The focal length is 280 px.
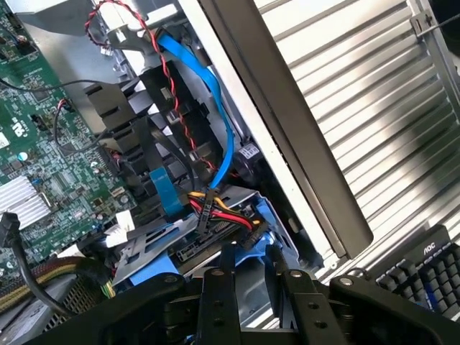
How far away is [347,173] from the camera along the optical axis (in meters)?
0.403

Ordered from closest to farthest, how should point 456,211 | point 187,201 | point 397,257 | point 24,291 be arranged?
1. point 187,201
2. point 24,291
3. point 397,257
4. point 456,211

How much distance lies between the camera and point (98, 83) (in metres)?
0.224

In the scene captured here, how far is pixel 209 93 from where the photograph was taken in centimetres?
24.0

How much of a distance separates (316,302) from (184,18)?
0.183 m

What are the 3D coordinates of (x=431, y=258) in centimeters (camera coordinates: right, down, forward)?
(29.1, 12.0, 40.3)

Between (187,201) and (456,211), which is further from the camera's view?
(456,211)

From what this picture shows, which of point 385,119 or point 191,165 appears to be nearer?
point 191,165

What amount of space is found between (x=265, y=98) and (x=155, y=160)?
8.1 cm

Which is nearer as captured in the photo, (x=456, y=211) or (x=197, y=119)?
(x=197, y=119)

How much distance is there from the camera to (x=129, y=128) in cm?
23.3

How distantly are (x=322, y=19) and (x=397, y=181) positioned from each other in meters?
0.261

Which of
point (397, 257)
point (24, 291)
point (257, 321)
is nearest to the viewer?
point (257, 321)

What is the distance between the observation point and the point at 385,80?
1.375ft

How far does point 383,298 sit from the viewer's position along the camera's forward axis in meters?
0.089

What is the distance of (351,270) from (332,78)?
27.2cm

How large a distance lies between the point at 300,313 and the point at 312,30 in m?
0.395

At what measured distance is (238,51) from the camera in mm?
175

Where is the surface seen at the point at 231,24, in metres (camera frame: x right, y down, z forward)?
(0.001, -0.093, 0.172)

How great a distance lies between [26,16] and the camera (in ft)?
0.683

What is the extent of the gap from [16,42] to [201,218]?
0.263 metres

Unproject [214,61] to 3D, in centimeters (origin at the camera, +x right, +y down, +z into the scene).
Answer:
(-0.9, -6.9, 17.2)

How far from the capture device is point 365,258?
0.410 metres
